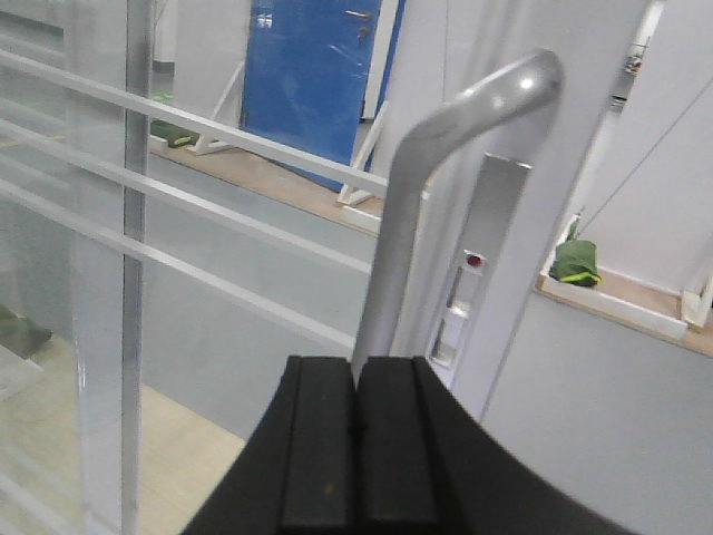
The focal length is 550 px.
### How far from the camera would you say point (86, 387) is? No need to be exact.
67 cm

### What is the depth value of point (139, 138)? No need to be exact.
49 cm

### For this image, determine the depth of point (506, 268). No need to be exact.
34 cm

